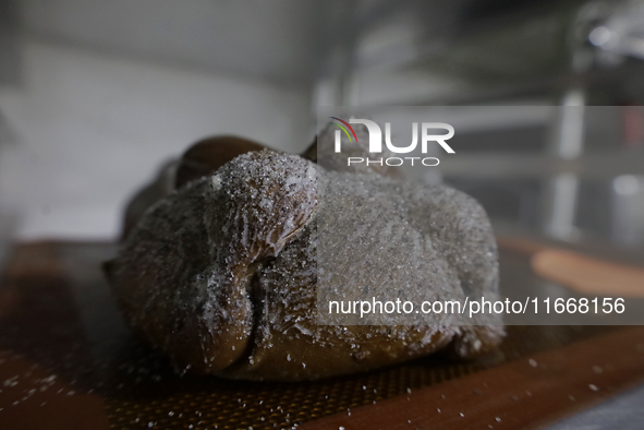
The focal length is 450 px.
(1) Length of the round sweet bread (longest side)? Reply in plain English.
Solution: Probably 12.5 centimetres.
